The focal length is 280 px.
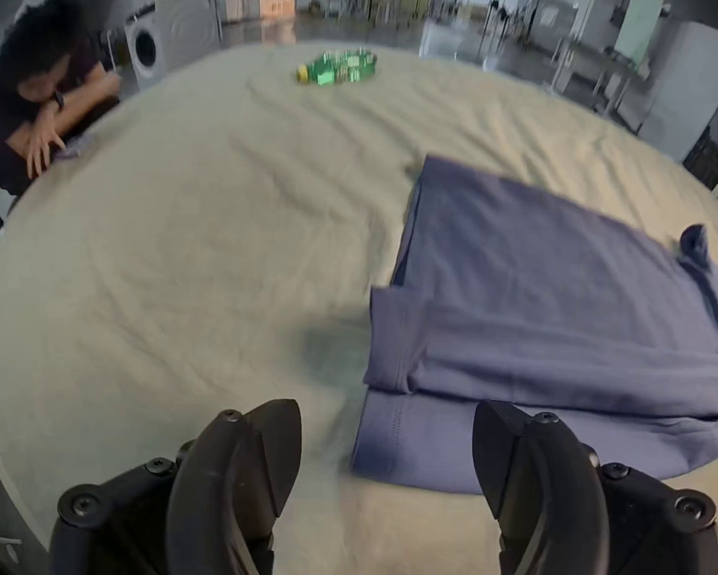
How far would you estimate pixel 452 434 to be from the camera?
0.140 meters

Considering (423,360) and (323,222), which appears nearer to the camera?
(423,360)

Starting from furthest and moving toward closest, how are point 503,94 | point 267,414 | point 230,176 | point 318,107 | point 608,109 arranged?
point 608,109, point 503,94, point 318,107, point 230,176, point 267,414

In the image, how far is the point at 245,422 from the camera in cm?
7.8

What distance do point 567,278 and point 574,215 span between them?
0.100 metres

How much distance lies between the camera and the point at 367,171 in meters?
0.261

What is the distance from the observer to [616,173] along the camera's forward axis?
1.047 feet

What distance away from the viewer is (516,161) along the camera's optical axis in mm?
290

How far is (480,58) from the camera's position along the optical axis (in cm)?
249.2

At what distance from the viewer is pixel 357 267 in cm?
20.0

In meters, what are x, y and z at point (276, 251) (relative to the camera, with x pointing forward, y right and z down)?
(0.207, -0.063, -0.027)

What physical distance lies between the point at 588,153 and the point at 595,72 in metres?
5.401

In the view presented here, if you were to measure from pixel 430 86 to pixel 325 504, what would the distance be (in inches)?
23.07

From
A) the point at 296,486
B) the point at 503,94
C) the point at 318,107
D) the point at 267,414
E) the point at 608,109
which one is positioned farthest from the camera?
the point at 608,109

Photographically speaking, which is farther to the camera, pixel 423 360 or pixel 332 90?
pixel 332 90

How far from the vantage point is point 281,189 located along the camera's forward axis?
0.244 meters

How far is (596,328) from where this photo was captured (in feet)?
0.570

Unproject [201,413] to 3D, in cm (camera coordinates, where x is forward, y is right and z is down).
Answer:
(14.4, -9.6, 7.5)

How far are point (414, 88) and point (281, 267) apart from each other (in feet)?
1.383

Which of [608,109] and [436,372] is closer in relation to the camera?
[436,372]

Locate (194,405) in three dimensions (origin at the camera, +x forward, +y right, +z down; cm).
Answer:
(14.6, -10.2, 7.2)

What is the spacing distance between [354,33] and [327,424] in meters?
4.543

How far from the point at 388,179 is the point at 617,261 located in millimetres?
259
